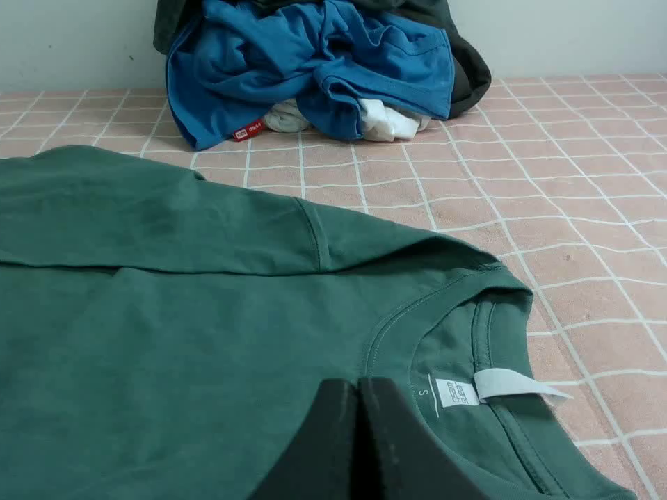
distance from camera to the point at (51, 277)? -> 41.6 centimeters or so.
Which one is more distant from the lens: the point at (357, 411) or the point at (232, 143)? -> The point at (232, 143) is farther.
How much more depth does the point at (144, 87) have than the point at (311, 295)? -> About 34.7 centimeters.
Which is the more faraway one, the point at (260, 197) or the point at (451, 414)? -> The more distant is the point at (260, 197).
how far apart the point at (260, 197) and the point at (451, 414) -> About 23.4 centimeters.
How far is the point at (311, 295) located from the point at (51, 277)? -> 17.2 centimeters
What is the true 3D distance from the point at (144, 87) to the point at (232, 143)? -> It comes to 21.0 centimeters.
